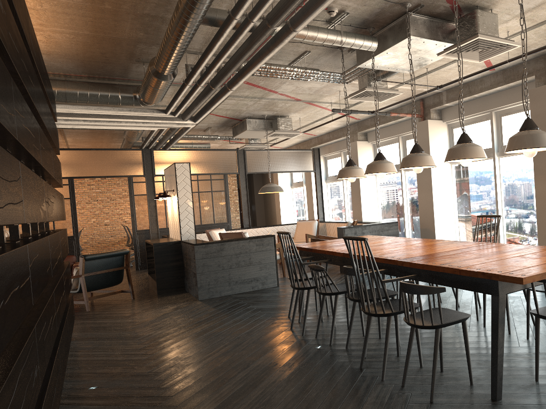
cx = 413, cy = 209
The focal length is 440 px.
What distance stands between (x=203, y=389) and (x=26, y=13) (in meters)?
2.81

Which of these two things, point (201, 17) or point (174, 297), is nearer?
point (201, 17)

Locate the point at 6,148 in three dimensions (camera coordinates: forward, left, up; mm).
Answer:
(2243, 2060, 307)

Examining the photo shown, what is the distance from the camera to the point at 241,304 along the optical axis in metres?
5.97

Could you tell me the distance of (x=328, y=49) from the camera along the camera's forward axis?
526 cm

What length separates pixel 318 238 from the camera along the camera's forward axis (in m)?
8.94

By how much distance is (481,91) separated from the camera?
281 inches

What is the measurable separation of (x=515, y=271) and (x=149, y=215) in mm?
9411

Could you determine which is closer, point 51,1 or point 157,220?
point 51,1

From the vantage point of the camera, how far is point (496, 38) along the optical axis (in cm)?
421

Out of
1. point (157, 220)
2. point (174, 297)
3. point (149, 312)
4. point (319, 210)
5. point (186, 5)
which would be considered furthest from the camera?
point (319, 210)

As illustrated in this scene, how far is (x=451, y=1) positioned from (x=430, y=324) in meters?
3.03

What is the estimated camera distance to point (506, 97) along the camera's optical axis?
7.07 m

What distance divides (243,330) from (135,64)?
3.46 metres

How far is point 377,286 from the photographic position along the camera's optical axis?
315cm

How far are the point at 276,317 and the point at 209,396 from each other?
2043 millimetres

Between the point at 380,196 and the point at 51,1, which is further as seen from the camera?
the point at 380,196

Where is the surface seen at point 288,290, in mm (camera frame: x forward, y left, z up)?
(6688, 1880, -1231)

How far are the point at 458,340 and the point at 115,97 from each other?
17.3ft

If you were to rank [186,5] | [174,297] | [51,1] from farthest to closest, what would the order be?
[174,297]
[51,1]
[186,5]

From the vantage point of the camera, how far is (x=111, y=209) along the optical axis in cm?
1323

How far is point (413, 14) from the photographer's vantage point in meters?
4.37

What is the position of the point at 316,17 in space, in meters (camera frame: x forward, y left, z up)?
(4.34, 0.96, 1.87)
